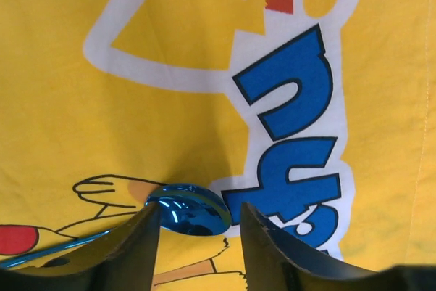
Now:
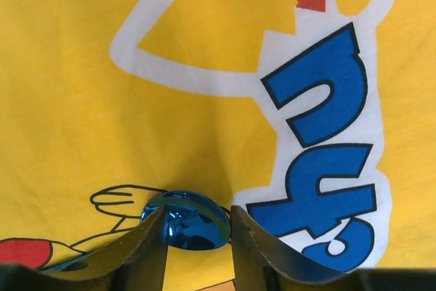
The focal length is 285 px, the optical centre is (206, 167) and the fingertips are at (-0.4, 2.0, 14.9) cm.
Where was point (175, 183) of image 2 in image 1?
[155, 173]
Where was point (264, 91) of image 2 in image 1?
[236, 88]
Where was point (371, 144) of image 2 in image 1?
[335, 137]
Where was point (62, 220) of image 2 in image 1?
[47, 207]
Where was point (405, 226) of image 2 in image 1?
[365, 209]
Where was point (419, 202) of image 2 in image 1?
[378, 188]
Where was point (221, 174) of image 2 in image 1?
[197, 164]
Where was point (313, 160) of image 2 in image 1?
[282, 152]
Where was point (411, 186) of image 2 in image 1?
[371, 175]
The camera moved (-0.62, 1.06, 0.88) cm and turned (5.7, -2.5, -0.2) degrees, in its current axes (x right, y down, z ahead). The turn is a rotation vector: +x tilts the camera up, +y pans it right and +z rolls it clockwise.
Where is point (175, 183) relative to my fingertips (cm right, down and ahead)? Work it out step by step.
Match in image 1: (155, 173)
Lens distortion: small
Corrected for the turn = (155, 173) rotated by (-5.7, 2.5, 0.2) degrees = (167, 201)
Disparity in y = 201 − 183 = 18 px
Pixels from centre = 201 − 167 = 34 px
Depth = (focal length × move down − pixels from centre × move ahead) / disparity = (285 × 1.06 − 34 × 0.88) / 18 = (302.1 − 29.92) / 18 = 272.18 / 18 = 15.1 cm
Right of the camera = (x − centre x) × depth / focal length = (175 − 206) × 15.1 / 285 = -1.6 cm
Down from the camera = (y − centre y) × depth / focal length = (183 − 167) × 15.1 / 285 = 0.8 cm
From the fingertips = (right, down, depth) − fingertips = (-1.6, 0.8, 15.1) − (-0.4, 2.0, 14.9) = (-1.2, -1.2, 0.2) cm
Between the fingers? maybe
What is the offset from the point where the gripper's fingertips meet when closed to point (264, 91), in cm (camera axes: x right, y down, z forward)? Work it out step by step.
Match in image 1: (236, 88)
Lens distortion: small
Corrected for the turn = (236, 88) rotated by (-5.7, 2.5, 0.2) degrees = (248, 118)
Disparity in y = 118 − 91 = 27 px
Pixels from centre = 118 − 167 = -49 px
Depth = (focal length × move down − pixels from centre × move ahead) / disparity = (285 × 1.06 − (-49) × 0.88) / 27 = (302.1 − (-43.12)) / 27 = 345.22 / 27 = 12.8 cm
Right of the camera = (x − centre x) × depth / focal length = (264 − 206) × 12.8 / 285 = 2.6 cm
Down from the camera = (y − centre y) × depth / focal length = (91 − 167) × 12.8 / 285 = -3.4 cm
From the fingertips = (right, down, depth) − fingertips = (2.6, -3.4, 12.8) − (-0.4, 2.0, 14.9) = (3.0, -5.4, -2.1) cm
Between the fingers? no
